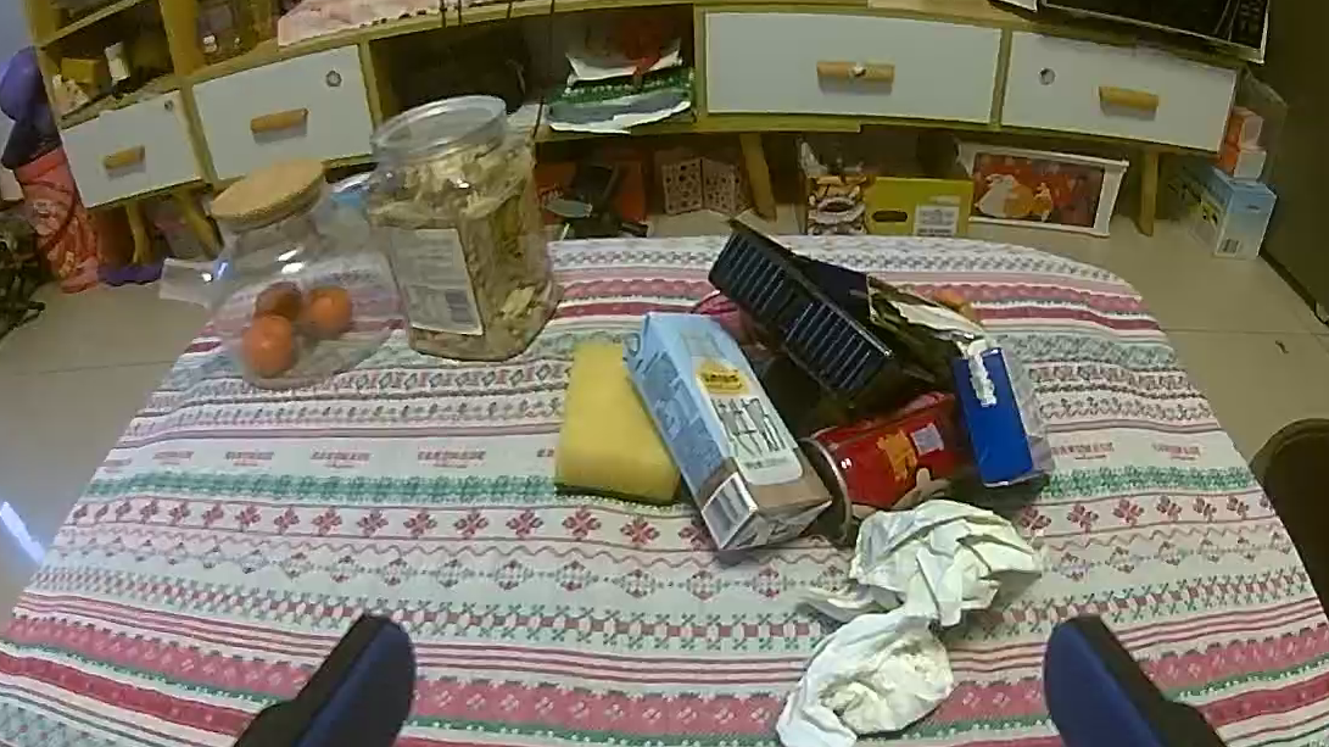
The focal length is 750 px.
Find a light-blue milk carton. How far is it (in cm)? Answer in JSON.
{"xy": [730, 429], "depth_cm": 32.0}
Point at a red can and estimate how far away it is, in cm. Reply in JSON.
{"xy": [888, 460], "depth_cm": 31.7}
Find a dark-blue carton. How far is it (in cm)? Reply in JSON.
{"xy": [998, 411], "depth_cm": 30.0}
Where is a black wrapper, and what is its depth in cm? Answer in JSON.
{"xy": [821, 319], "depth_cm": 32.2}
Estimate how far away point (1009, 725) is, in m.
0.261
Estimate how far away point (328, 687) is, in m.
0.084
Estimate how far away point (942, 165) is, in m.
1.167
